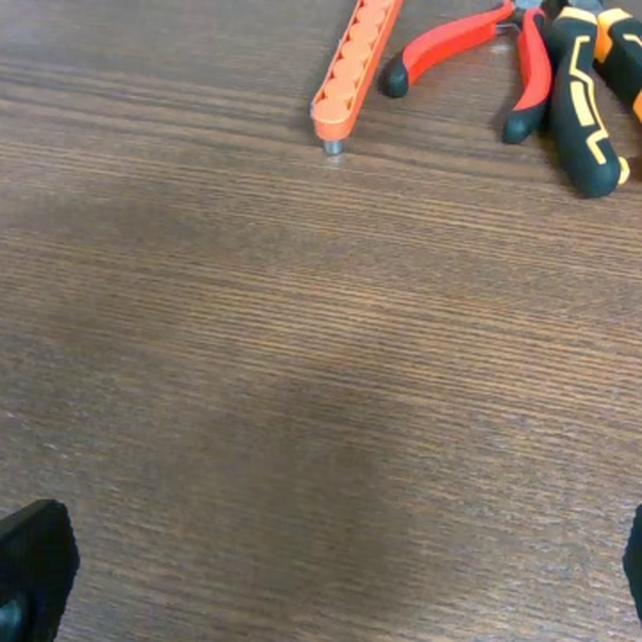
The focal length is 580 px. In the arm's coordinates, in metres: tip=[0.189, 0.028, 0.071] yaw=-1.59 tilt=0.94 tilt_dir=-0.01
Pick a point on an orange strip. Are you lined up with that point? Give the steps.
Orange strip: at (339, 98)
Spot straight below the gripper: (348, 580)
Offset right in the image ≈ -0.004 m
Offset up in the image ≈ 0.177 m
Image right, in the arm's axes = (cos(yaw), sin(yaw)) = (cos(-1.59), sin(-1.59)) = (-0.019, -1.000)
Image up, in the arm's axes = (-sin(yaw), cos(yaw)) = (1.000, -0.019)
Move = offset right × image right + offset up × image up = -0.004 × (-0.019, -1.000) + 0.177 × (1.000, -0.019) = (0.177, 0.001) m
New position = tip + move = (0.189, 0.028) + (0.177, 0.001) = (0.366, 0.029) m
Distance to move = √(0.177² + 0.001²) = 0.177 m
Lined up (within 0.02 m)? 0.177 ≥ 0.02, so no
